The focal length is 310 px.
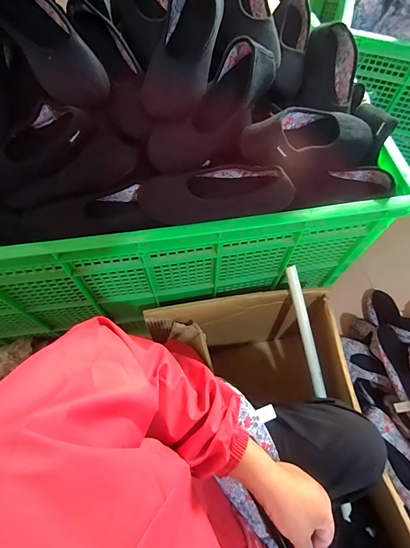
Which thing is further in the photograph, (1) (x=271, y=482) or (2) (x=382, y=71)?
(2) (x=382, y=71)

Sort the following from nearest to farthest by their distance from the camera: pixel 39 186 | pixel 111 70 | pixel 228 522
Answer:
pixel 228 522
pixel 39 186
pixel 111 70

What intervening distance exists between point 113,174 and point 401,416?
838mm

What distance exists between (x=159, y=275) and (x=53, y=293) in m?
0.225

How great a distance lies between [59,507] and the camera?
0.171 metres

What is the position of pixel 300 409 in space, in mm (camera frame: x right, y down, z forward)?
(158, 224, 511)

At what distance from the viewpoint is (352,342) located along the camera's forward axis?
2.893ft

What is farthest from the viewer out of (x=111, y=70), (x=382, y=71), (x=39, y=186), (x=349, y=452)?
(x=382, y=71)

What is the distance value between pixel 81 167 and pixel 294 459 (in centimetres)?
56.3

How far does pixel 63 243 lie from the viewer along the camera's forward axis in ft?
1.599

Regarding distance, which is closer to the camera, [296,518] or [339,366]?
[296,518]

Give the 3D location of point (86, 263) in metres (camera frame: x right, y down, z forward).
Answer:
(-0.215, -0.019, 0.562)

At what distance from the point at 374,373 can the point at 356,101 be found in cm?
66.4

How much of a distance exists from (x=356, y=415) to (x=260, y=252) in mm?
331

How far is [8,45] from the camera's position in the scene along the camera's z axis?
0.544m

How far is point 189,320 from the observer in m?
0.741

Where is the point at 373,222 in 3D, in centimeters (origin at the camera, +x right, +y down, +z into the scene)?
(32.5, -9.9, 59.8)

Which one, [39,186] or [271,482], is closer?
[271,482]

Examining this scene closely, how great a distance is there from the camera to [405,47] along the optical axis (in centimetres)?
79.8

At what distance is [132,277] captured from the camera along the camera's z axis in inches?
25.20

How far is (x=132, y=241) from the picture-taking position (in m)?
0.504

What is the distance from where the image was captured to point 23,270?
55.6 centimetres

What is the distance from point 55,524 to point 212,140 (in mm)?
497
